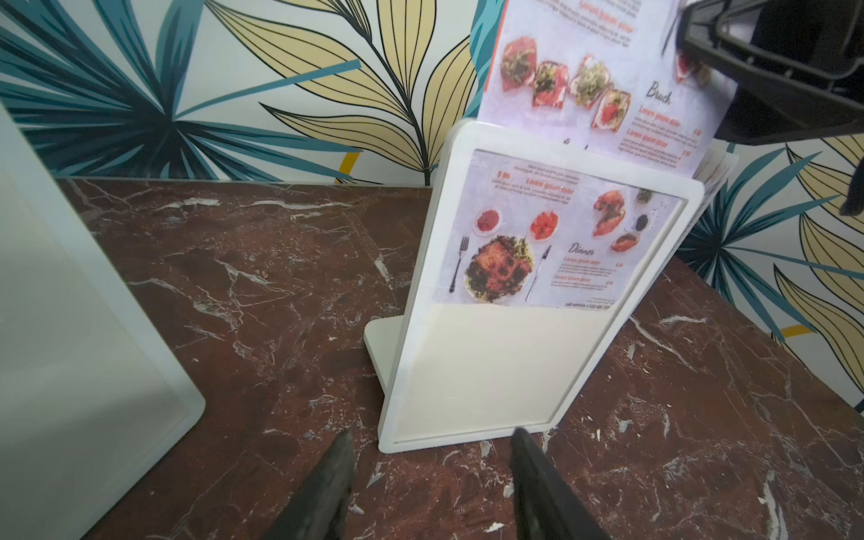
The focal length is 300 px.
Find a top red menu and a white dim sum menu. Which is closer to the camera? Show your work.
Top red menu: pixel (592, 83), depth ~ 13.8 cm
White dim sum menu: pixel (553, 233), depth ~ 17.1 cm
Comparison: 13.8 < 17.1
Closer: top red menu
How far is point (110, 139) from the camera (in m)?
0.328
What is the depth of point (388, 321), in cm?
29.4
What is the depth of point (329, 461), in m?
0.079
